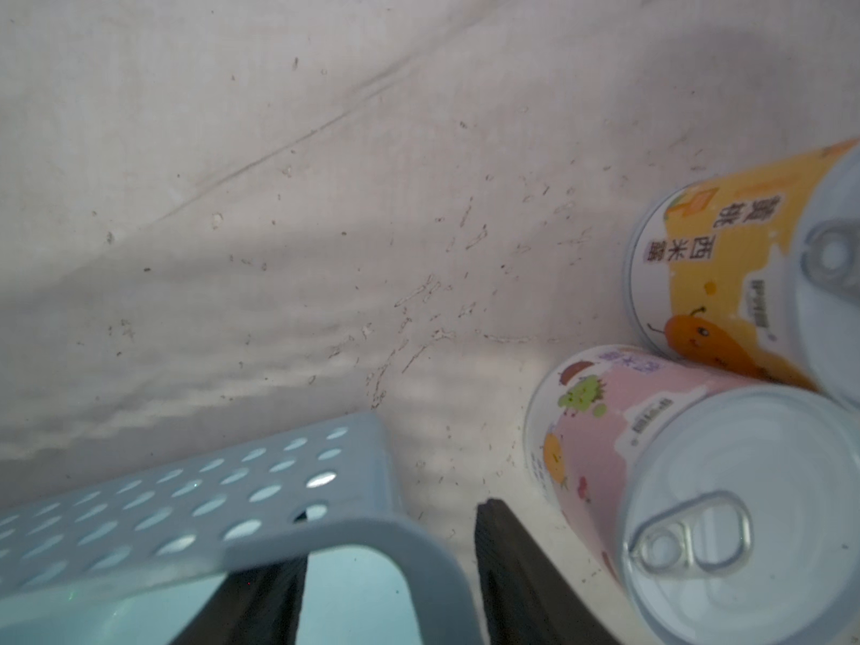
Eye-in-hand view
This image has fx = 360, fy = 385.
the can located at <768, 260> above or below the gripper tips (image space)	above
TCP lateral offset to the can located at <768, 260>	10.1 cm to the right
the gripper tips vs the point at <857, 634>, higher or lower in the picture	higher
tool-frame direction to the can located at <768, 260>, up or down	up
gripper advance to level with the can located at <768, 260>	3.1 cm
